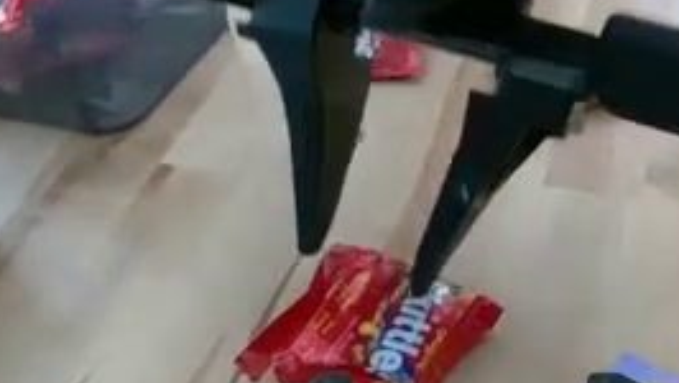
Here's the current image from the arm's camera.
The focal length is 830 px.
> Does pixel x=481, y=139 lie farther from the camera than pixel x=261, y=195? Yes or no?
No.
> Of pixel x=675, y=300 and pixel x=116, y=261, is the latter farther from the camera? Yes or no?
Yes.
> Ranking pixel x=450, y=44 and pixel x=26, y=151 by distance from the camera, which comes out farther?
Pixel x=26, y=151 is the farther one.
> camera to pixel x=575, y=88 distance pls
233 millimeters, roughly.
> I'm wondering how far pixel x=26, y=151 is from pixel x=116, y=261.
Close to 98 millimeters.
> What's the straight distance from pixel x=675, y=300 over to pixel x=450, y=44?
~132 millimeters
